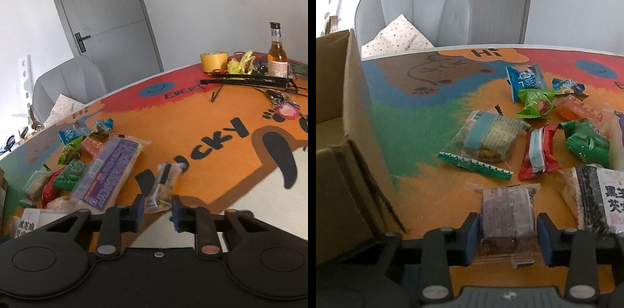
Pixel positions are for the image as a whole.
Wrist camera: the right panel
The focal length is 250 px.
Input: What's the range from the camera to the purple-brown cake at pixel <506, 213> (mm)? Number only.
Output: 140
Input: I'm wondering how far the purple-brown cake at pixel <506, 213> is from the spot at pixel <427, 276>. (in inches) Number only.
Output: 3.1
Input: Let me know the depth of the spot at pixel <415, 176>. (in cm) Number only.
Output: 20.5
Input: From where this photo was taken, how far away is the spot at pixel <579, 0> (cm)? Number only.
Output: 114.2
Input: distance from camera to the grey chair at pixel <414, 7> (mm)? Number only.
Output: 888
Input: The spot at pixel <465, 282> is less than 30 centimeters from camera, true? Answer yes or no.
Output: yes
